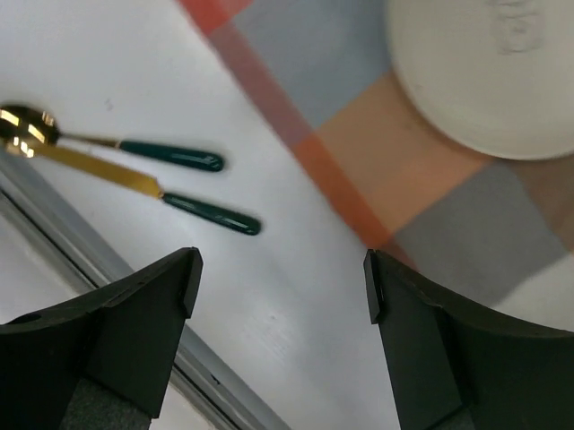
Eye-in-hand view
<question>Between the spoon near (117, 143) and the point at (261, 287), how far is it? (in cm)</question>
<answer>~16.3 centimeters</answer>
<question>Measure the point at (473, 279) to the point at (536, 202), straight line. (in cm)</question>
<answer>~7.6 centimeters</answer>
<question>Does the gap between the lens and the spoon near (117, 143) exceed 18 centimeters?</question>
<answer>yes</answer>
